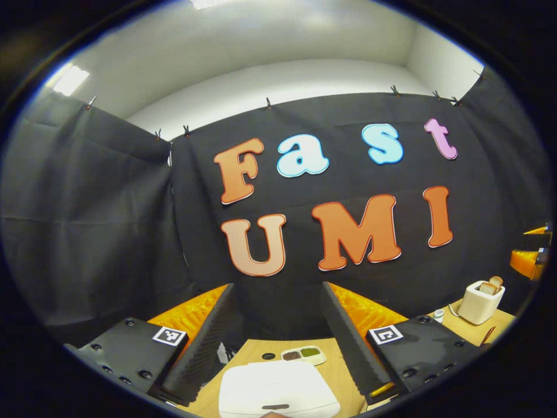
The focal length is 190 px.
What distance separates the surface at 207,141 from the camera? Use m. Around 1.049 m
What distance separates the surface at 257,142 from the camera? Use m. Around 0.920 m
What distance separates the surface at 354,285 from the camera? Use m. Around 0.666 m
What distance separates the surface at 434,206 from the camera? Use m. Around 0.574 m
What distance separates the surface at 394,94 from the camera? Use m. Around 0.694 m
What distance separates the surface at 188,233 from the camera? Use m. Around 0.977 m
